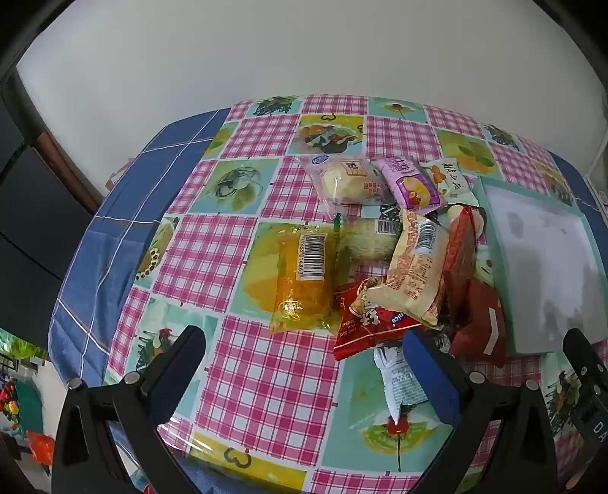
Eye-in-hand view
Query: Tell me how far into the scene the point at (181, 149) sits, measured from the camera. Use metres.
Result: About 0.432 m.
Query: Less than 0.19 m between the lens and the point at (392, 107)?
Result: No.
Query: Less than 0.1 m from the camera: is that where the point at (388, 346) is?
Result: No.
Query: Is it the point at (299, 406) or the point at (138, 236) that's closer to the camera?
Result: The point at (299, 406).
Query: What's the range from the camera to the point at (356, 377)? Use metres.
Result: About 0.184 m.
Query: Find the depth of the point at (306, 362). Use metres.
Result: About 0.198 m.
